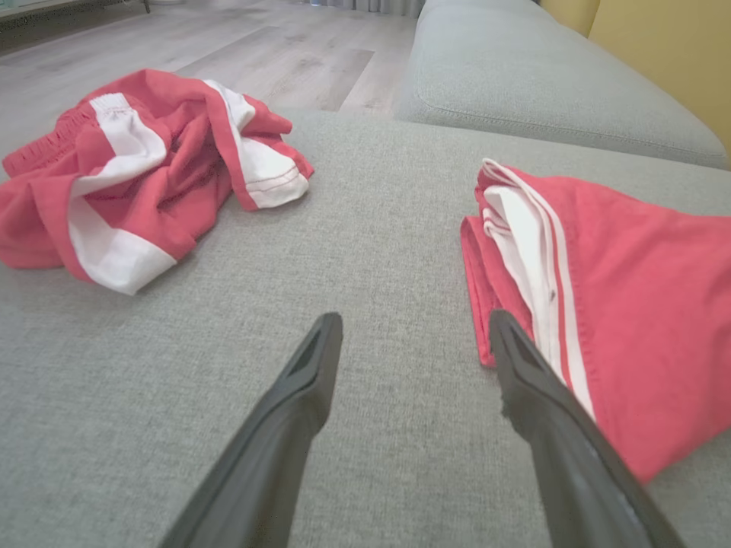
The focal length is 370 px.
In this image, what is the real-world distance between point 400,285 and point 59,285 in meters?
0.180

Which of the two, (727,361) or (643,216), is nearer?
(727,361)

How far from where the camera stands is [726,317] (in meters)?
0.137

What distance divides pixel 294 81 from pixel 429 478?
1.787 m

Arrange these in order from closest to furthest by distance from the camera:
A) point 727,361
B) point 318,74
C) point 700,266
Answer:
point 727,361 < point 700,266 < point 318,74

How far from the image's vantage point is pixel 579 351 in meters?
0.151

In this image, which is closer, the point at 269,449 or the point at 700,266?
the point at 269,449

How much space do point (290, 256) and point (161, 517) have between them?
13.2cm

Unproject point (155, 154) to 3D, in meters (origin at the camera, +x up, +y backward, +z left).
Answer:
(0.071, -0.236, 0.123)

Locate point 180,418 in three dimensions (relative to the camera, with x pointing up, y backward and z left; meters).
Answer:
(-0.058, -0.156, 0.074)

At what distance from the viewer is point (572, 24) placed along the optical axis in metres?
1.421

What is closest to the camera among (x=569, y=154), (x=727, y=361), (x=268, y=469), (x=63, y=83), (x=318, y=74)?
(x=268, y=469)

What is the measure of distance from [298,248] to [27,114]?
60.43 inches

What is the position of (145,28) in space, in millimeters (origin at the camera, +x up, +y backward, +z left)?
(1360, -2204, 1214)

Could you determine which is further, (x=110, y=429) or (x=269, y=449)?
(x=110, y=429)

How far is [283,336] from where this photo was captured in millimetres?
181

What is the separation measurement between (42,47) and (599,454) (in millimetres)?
2570

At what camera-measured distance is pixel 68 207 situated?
0.590 feet

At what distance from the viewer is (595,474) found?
0.056m

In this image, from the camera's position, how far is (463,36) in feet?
2.738

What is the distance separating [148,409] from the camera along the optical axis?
0.159 m

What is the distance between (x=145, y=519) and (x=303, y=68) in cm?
199.3

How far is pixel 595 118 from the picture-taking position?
0.536 metres
